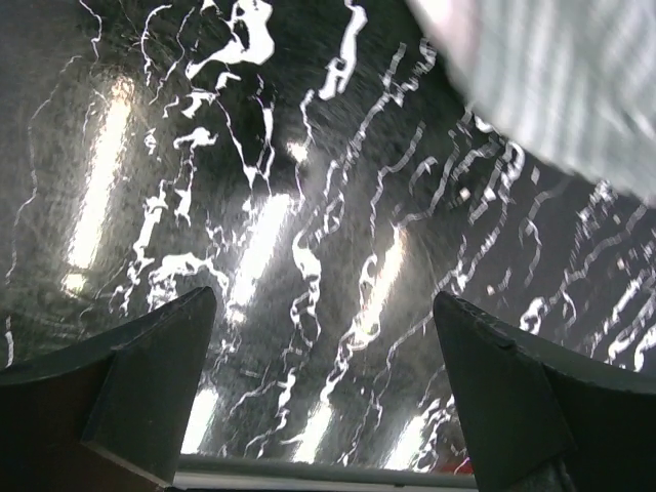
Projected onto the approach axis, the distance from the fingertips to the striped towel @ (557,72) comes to 7.2 inches.
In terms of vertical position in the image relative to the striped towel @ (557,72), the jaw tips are further down.
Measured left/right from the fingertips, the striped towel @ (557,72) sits 6.1 inches right.
